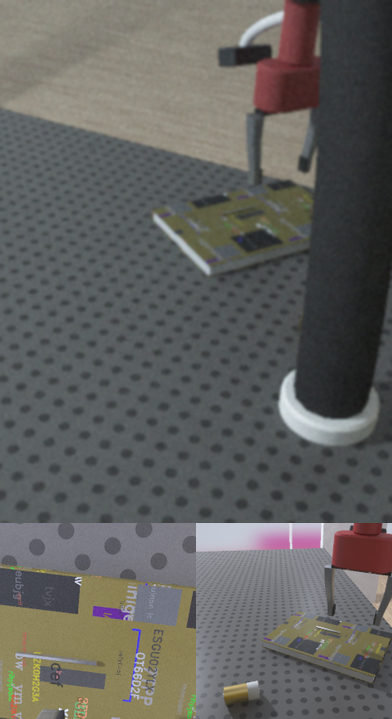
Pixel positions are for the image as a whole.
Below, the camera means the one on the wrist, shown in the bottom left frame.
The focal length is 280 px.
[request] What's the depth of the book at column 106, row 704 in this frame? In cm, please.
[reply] 18.8 centimetres
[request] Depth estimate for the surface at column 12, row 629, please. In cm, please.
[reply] 18.3 centimetres
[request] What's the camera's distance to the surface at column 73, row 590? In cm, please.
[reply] 17.3 centimetres
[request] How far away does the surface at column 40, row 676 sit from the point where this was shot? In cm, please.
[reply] 18.8 centimetres
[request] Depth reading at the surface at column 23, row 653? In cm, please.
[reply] 18.3 centimetres
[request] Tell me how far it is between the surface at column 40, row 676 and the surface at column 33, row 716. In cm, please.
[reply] 3.1 centimetres
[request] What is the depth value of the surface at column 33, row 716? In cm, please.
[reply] 19.6 centimetres
